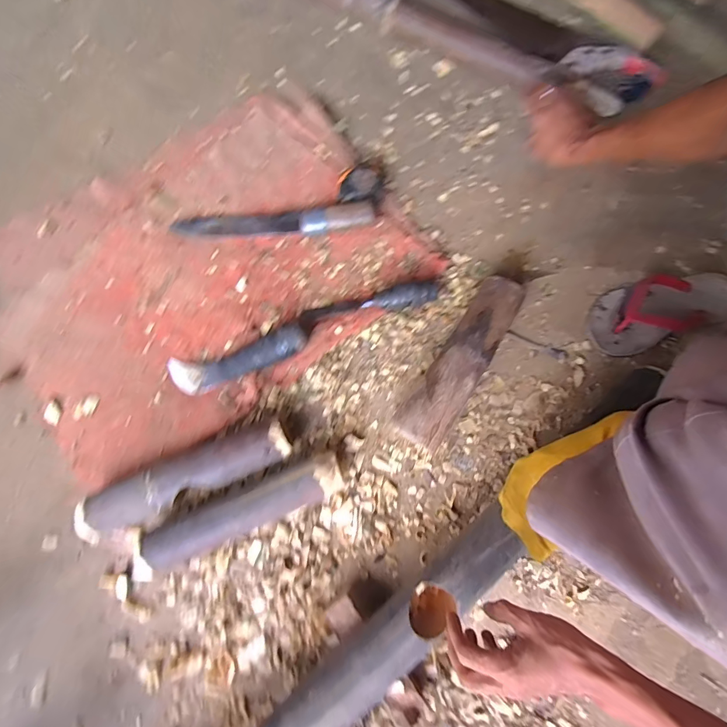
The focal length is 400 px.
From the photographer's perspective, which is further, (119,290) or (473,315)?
(119,290)

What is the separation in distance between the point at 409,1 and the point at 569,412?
701 mm

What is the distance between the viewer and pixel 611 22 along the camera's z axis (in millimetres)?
634

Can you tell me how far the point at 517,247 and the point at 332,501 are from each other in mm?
472

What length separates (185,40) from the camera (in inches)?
27.21

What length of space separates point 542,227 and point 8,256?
2.709 feet

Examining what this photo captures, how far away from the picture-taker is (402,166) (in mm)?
646

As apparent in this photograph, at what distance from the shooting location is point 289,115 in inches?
25.67

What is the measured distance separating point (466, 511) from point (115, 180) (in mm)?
741

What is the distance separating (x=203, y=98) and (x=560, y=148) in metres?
0.58

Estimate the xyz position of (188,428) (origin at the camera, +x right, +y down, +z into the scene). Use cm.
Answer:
(-23.8, 8.9, 54.0)

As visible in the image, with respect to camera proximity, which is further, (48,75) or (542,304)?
(48,75)

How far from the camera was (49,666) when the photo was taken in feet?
1.68

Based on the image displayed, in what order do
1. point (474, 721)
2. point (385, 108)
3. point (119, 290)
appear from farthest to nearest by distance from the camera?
point (385, 108)
point (119, 290)
point (474, 721)

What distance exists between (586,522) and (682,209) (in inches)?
23.20

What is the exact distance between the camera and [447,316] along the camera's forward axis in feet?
1.97

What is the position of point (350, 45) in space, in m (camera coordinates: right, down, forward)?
(-0.022, -0.552, 0.686)

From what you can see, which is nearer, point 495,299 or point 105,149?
point 495,299

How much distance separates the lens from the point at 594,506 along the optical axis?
30.3 centimetres

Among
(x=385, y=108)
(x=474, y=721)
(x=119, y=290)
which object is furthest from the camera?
(x=385, y=108)

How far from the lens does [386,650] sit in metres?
0.45

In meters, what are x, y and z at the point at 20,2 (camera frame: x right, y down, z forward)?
(-0.626, -0.658, 0.722)

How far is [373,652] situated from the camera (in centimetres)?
44.2
